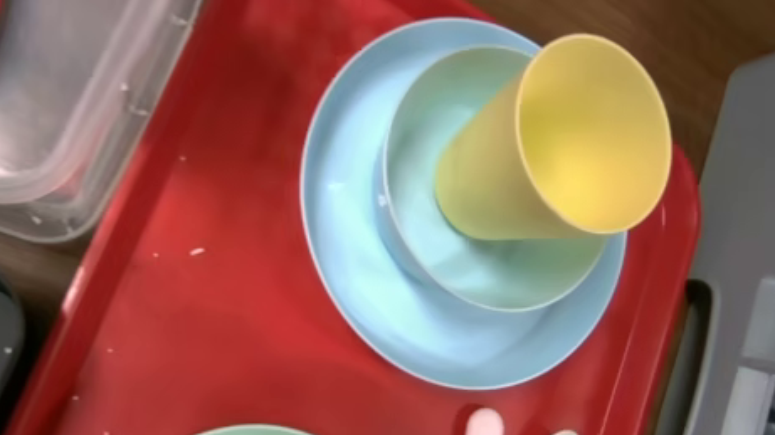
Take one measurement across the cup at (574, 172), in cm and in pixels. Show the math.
Real span ≈ 7.3 cm
Edges: (496, 94), (629, 227)
Span in pixels = √((629 − 496)² + (227 − 94)²) = 188 px
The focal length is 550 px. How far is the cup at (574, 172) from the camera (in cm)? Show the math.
Distance = focal length × real span / span in pixels = 550 × 7.3 / 188 = 21.4 cm
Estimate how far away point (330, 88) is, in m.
0.245
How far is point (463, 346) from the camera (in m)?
0.282
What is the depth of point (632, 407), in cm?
31.4
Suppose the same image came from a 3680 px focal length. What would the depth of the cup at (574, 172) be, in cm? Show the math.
Distance = focal length × real span / span in pixels = 3680 × 7.3 / 188 = 142.9 cm
